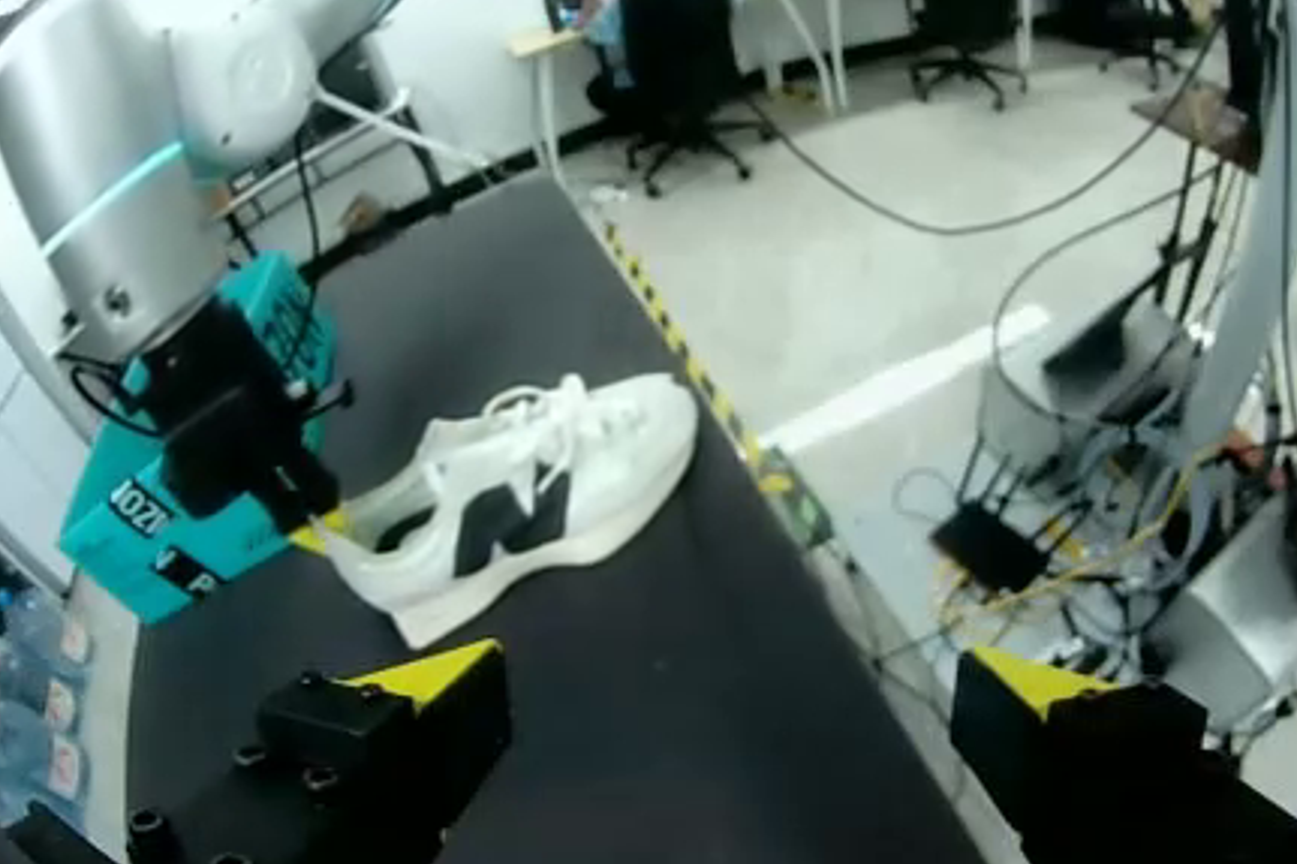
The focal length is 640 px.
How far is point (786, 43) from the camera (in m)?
3.240
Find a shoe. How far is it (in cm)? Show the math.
Position in the image: (531, 486)
Edge pixels: (481, 416), (552, 563)
Span in pixels = sqrt((552 - 481)^2 + (563 - 416)^2) = 163 px
Physical span: about 11.3 cm
Distance from the camera = focal length * physical span / span in pixels = 640 * 11.3 / 163 = 44.4 cm
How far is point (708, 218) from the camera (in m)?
2.354
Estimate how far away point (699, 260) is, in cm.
214.6
